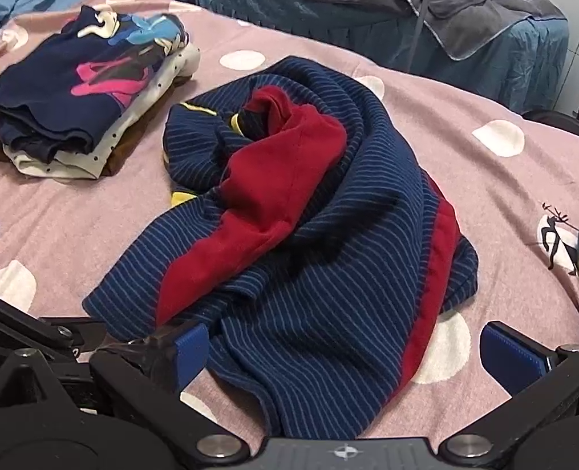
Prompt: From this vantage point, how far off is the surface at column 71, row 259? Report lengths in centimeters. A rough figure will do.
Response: Close to 36 cm.

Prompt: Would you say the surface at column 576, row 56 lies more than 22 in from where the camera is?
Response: Yep

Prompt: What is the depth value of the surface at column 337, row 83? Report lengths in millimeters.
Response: Somewhere near 426 mm.

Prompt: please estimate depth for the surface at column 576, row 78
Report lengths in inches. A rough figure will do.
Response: Estimated at 47 in.

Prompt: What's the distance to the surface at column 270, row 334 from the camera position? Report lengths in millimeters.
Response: About 290 mm.

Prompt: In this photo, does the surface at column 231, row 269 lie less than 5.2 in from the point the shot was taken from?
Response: Nope

